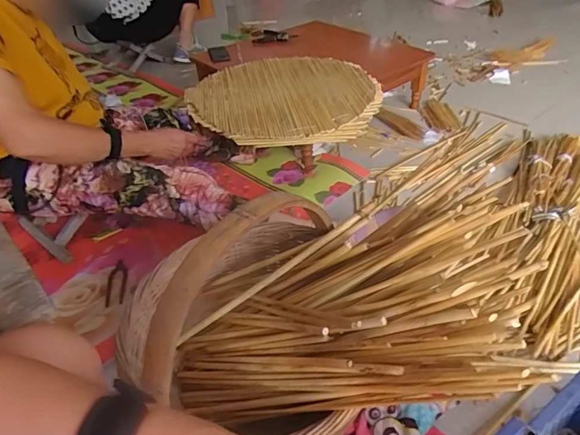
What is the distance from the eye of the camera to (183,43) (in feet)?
7.236

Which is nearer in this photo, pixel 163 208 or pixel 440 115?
pixel 163 208

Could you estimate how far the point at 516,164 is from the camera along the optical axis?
1.368 meters

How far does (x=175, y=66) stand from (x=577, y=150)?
1998 millimetres

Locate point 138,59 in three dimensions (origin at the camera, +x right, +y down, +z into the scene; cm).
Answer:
(-84.4, -88.3, 236.9)

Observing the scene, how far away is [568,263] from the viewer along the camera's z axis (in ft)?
3.188

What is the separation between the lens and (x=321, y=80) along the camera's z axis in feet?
4.681

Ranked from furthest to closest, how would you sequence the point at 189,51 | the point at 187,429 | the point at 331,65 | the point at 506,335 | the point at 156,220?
the point at 189,51
the point at 331,65
the point at 156,220
the point at 506,335
the point at 187,429

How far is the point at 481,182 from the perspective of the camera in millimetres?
1372

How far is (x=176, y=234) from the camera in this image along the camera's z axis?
45.90 inches

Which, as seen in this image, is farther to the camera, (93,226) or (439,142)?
(439,142)

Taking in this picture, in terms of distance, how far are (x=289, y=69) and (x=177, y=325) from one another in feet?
3.967

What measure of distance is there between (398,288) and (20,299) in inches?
17.81

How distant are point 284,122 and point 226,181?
1.107ft

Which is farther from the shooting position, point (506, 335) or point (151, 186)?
point (151, 186)

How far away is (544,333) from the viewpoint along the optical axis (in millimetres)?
830

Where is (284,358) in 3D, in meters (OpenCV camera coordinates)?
(-0.008, 0.204, 0.606)

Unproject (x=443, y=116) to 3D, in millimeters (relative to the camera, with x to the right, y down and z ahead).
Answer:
(638, -420, 1681)

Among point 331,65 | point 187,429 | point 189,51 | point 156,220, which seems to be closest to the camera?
point 187,429

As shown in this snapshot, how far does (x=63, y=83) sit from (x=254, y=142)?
18.44 inches

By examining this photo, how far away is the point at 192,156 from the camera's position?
140.2 centimetres

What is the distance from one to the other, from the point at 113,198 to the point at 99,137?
0.606ft

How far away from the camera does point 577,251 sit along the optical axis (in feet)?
3.324
